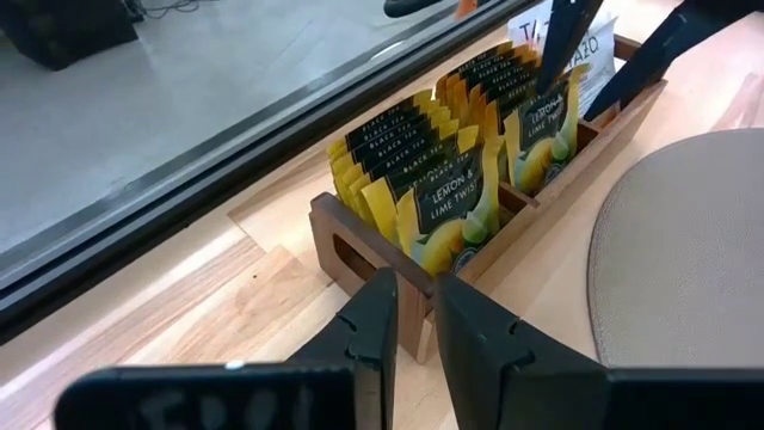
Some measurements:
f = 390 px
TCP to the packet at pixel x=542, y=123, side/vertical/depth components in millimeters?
right 71 millimeters, up 33 millimeters, forward 109 millimeters

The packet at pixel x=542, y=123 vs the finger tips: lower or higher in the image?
higher

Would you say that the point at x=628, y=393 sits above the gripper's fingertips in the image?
no

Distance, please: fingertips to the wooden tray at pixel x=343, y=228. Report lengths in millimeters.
~64 millimeters

